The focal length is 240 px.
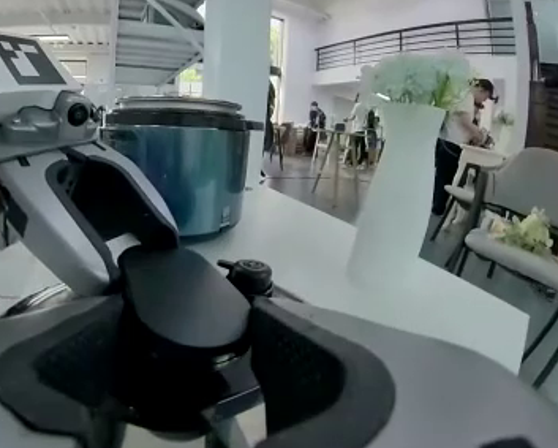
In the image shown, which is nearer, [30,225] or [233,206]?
[30,225]

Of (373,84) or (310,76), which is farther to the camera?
(310,76)

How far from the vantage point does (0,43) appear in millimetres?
54

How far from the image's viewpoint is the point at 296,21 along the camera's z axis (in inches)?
214.69

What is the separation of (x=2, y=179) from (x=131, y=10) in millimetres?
2013

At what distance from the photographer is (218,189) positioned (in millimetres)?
323

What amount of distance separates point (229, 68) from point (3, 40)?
3.106ft

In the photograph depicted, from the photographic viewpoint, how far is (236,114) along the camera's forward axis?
0.312 meters

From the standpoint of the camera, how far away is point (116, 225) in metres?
0.158

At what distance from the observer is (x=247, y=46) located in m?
0.854

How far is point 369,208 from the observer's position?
34.1cm

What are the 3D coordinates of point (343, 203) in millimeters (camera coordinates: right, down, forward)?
(702, -210, 2697)

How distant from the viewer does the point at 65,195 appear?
0.295 ft

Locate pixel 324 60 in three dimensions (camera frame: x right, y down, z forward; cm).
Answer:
(165.1, -464.2, 636.6)

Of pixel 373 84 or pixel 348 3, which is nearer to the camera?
pixel 373 84

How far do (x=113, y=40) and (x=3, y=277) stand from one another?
5.141 feet

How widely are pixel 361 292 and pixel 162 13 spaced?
128.5 centimetres
